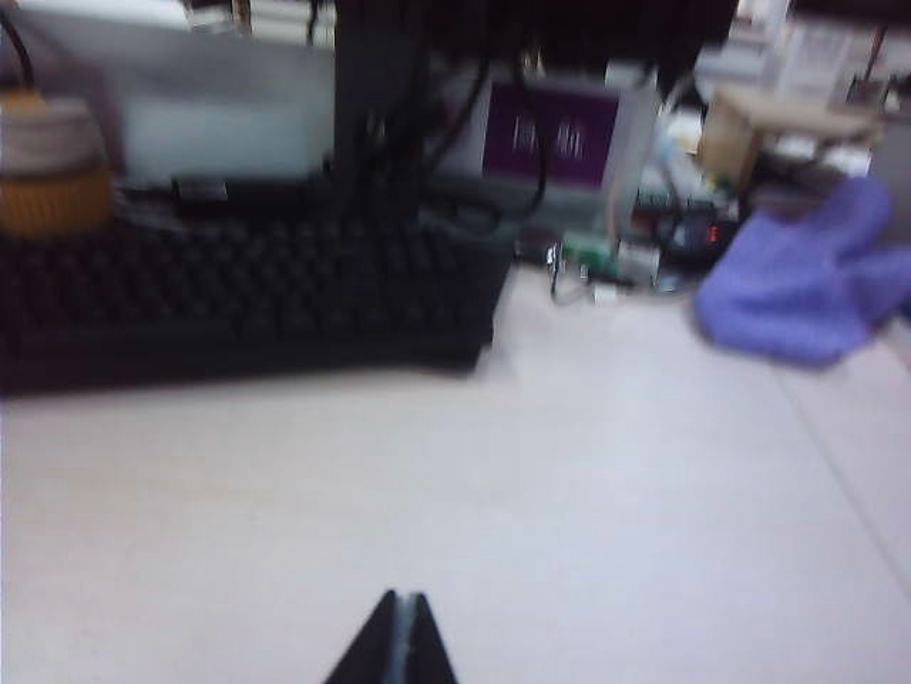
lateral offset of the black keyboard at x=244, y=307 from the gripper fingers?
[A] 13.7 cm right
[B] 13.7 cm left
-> B
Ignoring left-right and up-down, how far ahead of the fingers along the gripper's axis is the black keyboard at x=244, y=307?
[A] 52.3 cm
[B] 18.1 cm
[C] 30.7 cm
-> C
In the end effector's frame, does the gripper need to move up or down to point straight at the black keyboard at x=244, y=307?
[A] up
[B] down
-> B
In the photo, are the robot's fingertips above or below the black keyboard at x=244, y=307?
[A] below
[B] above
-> A
